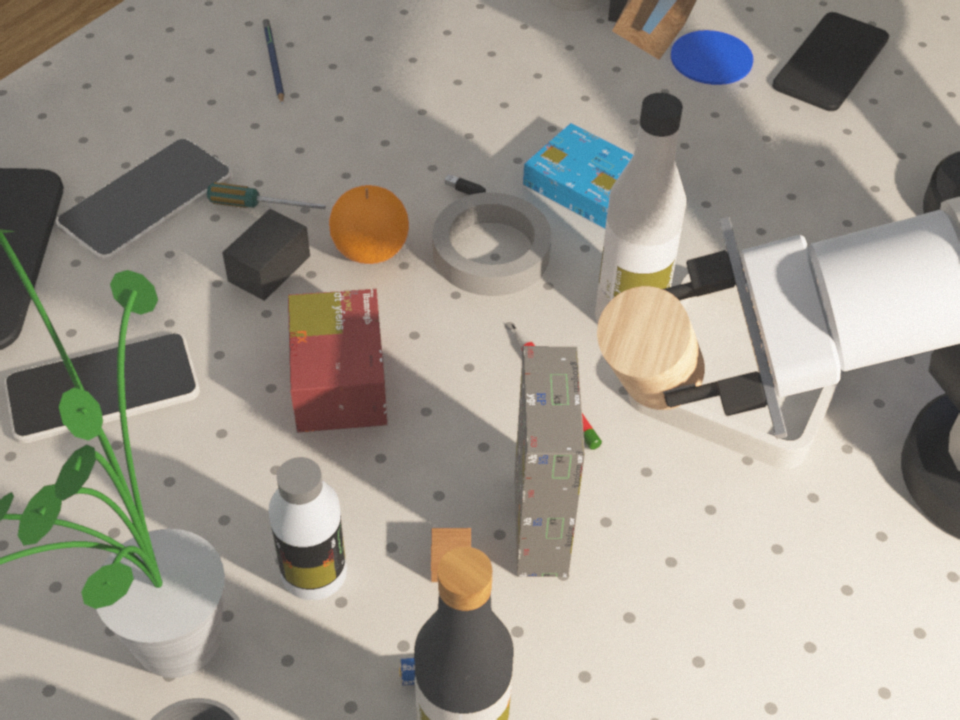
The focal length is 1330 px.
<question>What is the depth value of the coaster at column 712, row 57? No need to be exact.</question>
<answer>It's roughly 1.37 m from the lens.</answer>
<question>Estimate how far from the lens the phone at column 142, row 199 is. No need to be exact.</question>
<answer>Roughly 1.22 m from the viewpoint.</answer>
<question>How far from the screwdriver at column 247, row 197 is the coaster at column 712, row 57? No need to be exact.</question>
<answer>Approximately 0.51 m.</answer>
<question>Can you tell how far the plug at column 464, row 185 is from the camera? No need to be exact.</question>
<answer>I'd say 1.23 m.</answer>
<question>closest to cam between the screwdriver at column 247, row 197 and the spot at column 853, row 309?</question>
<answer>The closer one is the spot at column 853, row 309.</answer>
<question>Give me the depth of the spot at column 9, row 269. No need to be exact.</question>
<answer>About 1.16 m.</answer>
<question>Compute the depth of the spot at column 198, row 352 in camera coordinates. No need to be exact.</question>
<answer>Somewhere near 1.11 m.</answer>
